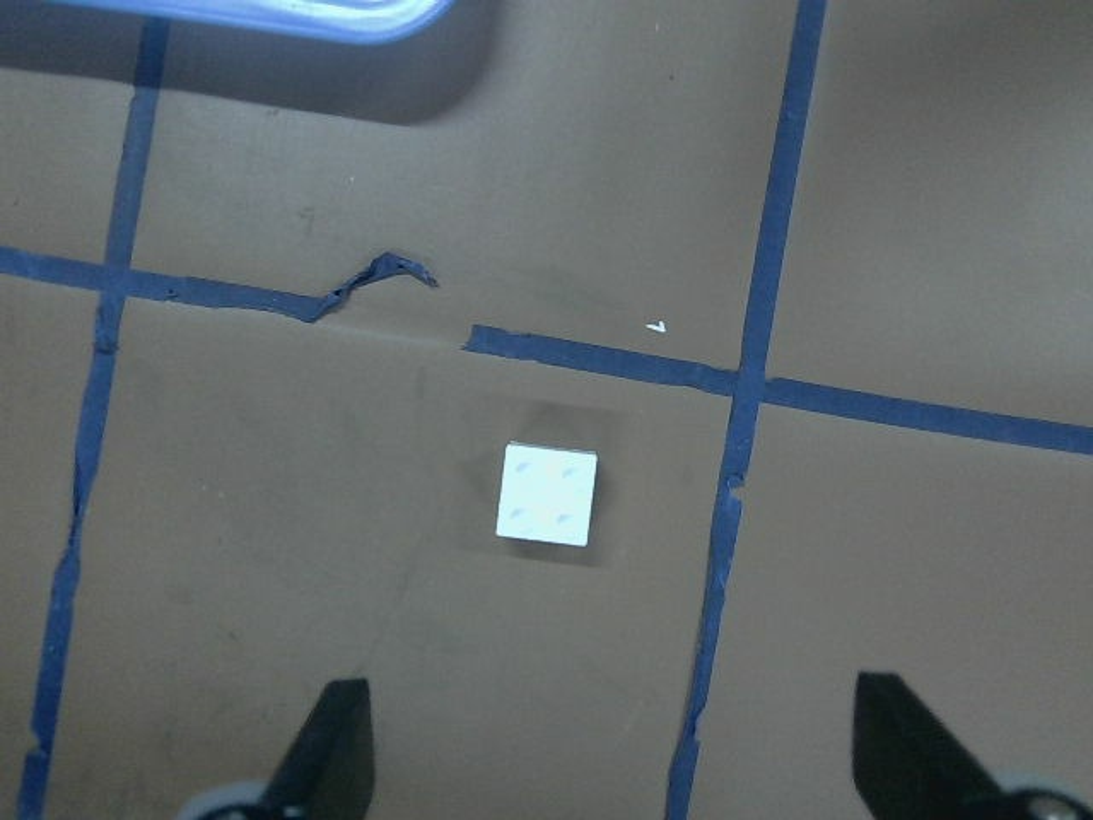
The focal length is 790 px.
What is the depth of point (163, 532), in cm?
29.6
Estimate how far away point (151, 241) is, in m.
0.295
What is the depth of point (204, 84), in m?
0.295
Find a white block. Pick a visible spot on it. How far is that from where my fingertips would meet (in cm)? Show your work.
Where the fingertips would meet: at (608, 696), depth ≈ 16.0 cm
White block: at (549, 482), depth ≈ 27.5 cm
Ahead = object depth - fingertip depth = 27.5 - 16.0 = 11.5 cm
Right of the fingertips ≈ -1.2 cm
Down from the fingertips ≈ -3.3 cm
Straight-line distance = sqrt(ahead^2 + right^2 + down^2) = sqrt(11.5^2 + (-1.2)^2 + (-3.3)^2) = 12.0 cm
